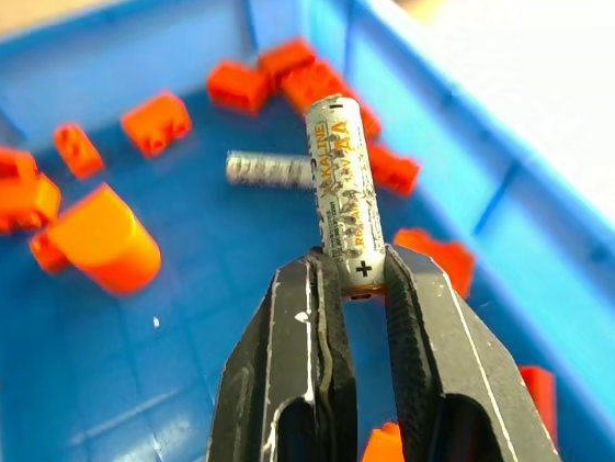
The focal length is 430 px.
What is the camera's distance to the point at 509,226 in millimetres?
164

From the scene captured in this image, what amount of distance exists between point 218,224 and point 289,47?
11.4 cm

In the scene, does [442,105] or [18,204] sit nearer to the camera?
[442,105]

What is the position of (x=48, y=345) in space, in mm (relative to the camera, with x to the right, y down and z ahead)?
(-112, 49, 186)

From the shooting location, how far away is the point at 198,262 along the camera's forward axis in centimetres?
20.2

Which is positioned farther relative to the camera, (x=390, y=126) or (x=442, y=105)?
(x=390, y=126)

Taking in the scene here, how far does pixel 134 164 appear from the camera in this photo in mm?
232

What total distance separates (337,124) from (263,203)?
10.9cm

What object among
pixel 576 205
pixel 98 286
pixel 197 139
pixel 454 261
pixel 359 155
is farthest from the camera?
pixel 197 139

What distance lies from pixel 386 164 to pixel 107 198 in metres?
0.126

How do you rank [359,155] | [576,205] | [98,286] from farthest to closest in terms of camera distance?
[98,286]
[576,205]
[359,155]

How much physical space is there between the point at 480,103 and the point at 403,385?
12.3cm

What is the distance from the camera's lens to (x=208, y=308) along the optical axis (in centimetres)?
19.0

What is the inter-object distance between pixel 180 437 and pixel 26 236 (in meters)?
0.127

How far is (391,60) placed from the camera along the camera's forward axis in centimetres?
19.2

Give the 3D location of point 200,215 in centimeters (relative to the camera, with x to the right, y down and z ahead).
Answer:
(-5.3, -0.8, 21.5)

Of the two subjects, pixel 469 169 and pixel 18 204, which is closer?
pixel 469 169

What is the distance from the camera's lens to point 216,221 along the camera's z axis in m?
0.212

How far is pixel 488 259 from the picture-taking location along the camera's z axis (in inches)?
7.20

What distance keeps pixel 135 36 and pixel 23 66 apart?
0.182 ft

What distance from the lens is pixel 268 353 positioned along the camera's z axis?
2.50 inches

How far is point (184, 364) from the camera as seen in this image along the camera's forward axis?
179 mm

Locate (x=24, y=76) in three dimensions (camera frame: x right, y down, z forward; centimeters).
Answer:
(-14.2, -7.7, 21.1)
